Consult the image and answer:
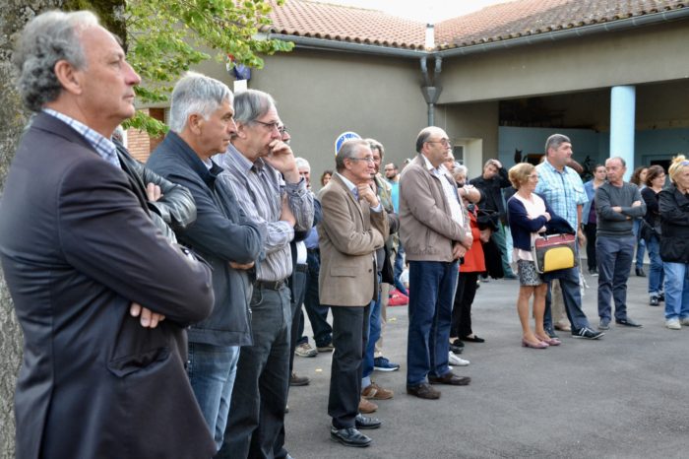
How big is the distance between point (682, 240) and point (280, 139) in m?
6.53

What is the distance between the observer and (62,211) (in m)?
1.82

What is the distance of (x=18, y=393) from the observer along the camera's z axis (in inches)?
78.8

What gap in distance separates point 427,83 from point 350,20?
10.6 ft

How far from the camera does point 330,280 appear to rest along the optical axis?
485 cm

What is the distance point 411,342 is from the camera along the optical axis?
5.76 m

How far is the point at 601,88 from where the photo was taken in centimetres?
1523

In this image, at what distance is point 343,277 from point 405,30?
1672 centimetres

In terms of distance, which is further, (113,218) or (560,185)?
(560,185)

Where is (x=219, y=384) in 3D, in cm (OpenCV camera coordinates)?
(-54, 66, 302)

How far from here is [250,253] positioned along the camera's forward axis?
2998 mm

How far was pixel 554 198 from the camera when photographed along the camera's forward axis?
8.06 meters

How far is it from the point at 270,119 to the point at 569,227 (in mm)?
5079

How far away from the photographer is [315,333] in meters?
7.64

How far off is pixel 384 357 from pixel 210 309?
17.5 ft

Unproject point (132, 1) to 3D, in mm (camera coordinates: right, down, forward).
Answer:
(-2539, -2728, 8461)

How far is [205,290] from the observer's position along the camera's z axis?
6.73ft

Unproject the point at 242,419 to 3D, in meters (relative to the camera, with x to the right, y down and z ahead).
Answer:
(-0.49, 0.92, 3.43)

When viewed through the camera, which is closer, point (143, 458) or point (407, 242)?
point (143, 458)

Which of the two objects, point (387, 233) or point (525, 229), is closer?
point (387, 233)

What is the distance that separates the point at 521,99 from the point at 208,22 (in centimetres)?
1410

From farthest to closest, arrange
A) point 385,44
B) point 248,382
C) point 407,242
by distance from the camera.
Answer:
point 385,44, point 407,242, point 248,382

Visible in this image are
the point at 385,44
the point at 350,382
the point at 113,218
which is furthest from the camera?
the point at 385,44
